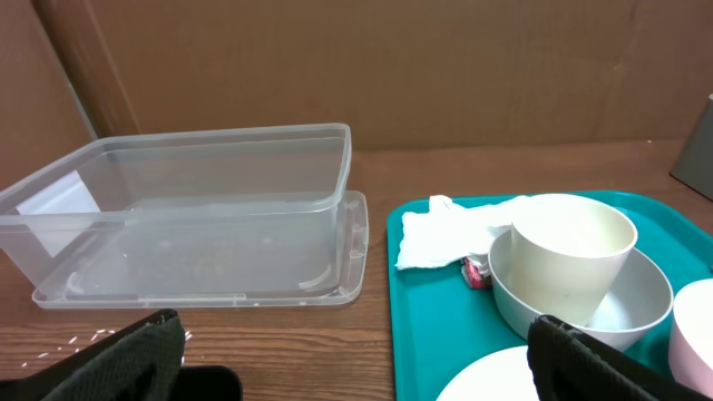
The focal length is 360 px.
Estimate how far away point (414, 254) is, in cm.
33.7
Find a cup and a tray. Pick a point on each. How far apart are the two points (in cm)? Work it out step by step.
Cup: at (575, 235), depth: about 26.4 cm
Tray: at (449, 326), depth: about 29.0 cm
Difference in the image plane: about 11.5 cm
Depth difference = 29.0 - 26.4 = 2.6 cm
Straight-line distance = sqrt(difference in the image plane^2 + depth difference^2) = sqrt(11.5^2 + 2.6^2) = 11.8 cm
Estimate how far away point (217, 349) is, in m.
0.29
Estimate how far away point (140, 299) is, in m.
0.34
